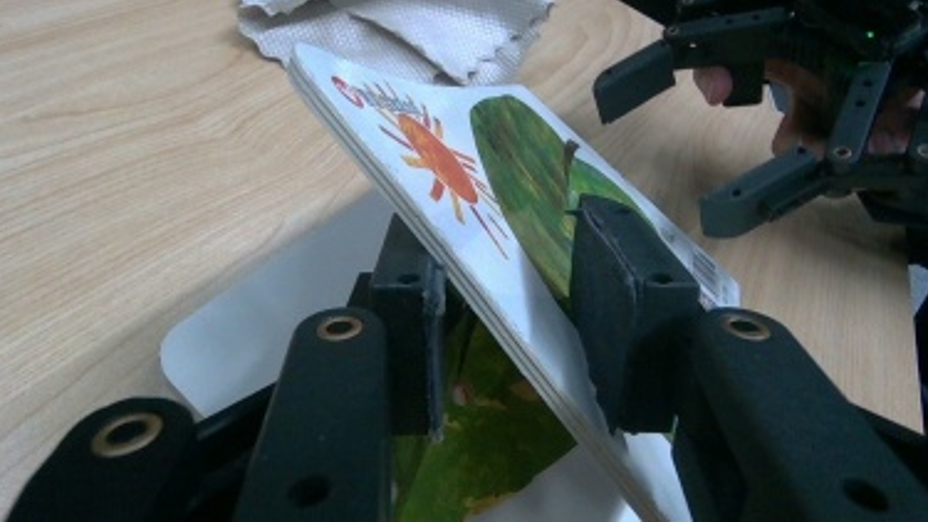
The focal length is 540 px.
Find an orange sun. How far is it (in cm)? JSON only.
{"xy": [451, 166], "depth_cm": 11.3}
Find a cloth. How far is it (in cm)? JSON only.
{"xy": [419, 3], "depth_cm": 29.6}
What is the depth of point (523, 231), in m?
0.118
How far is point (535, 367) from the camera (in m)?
0.086
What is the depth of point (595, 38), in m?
0.387
